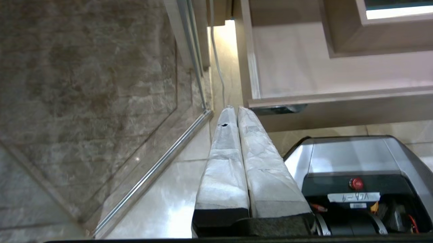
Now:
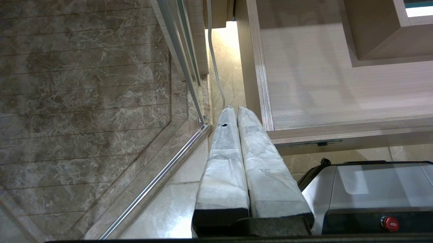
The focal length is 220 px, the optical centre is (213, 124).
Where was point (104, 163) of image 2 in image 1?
[119, 143]
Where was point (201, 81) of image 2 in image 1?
[204, 72]
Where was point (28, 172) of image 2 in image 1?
[53, 150]
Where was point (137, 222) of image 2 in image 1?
[148, 193]
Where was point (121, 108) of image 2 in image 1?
[133, 96]
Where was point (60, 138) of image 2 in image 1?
[80, 122]
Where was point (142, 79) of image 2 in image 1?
[151, 71]
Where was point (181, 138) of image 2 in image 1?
[186, 122]
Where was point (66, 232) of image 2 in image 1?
[86, 201]
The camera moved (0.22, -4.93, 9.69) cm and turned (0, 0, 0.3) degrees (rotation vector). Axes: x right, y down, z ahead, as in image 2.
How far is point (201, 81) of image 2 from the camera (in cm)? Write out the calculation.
In image 1: (204, 72)
Lens distortion: small
With the camera's turn undone = (204, 72) rotated by (0, 0, -0.3) degrees = (204, 72)
Disparity in y = 72 − 81 = -9 px, too small to triangulate
Depth by eye ≈ 69.5 cm
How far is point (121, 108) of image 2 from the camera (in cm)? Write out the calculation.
In image 1: (133, 96)
Lens distortion: small
With the camera's turn undone = (133, 96) rotated by (0, 0, -0.3) degrees = (133, 96)
Disparity in x = 133 − 121 = 12 px
Pixels from centre = 133 − 213 = -80 px
Depth = (focal length × move right − pixels from centre × move ahead) / disparity = (220 × 0.22 − (-80) × 9.69) / 12 = (48.4 − (-775.2)) / 12 = 823.6 / 12 = 68.6 cm
